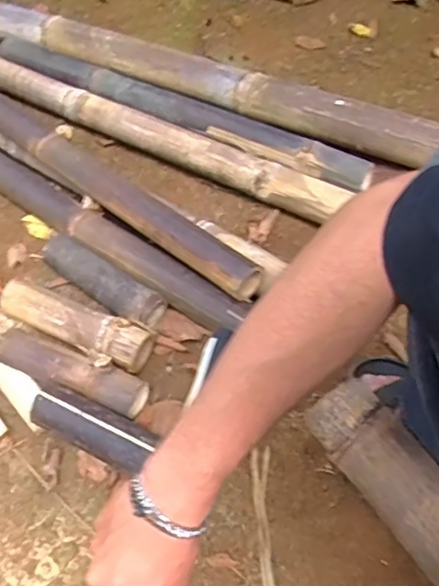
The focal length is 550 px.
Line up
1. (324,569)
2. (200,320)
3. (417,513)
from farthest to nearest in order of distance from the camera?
(200,320), (324,569), (417,513)

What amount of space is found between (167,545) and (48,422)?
1.287 feet

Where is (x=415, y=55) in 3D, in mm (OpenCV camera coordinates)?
(430, -523, 1227)

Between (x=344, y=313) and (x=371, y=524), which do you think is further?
(x=371, y=524)

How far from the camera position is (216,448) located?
387mm

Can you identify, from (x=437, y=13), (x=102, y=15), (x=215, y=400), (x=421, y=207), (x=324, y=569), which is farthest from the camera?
(x=102, y=15)

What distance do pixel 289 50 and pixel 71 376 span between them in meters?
0.941

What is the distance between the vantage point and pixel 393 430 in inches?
26.71

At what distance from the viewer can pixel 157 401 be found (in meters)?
0.838

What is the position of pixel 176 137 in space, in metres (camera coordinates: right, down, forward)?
(-0.082, -0.299, 1.046)

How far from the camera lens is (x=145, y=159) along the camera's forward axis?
3.677ft

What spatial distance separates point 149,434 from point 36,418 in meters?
0.161

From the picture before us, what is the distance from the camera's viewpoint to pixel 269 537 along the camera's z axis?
723mm

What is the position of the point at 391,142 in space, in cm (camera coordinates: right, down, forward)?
(30.7, -27.0, 100.3)

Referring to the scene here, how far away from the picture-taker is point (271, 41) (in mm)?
1322

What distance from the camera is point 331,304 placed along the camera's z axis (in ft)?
1.136

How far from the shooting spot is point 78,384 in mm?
792

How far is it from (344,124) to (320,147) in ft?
0.224

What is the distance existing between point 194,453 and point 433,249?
20.8 cm

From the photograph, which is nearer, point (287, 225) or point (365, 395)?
point (365, 395)

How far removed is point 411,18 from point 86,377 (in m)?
1.111

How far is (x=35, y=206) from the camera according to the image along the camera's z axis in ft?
3.289

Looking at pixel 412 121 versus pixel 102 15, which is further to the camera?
pixel 102 15
